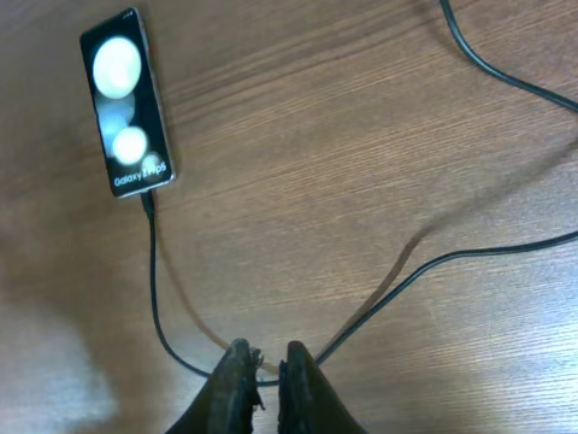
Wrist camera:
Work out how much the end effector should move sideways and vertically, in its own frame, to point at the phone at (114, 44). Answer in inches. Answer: Left: 5.9 inches / up: 2.6 inches
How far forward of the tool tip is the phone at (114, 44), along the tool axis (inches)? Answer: 12.8 inches
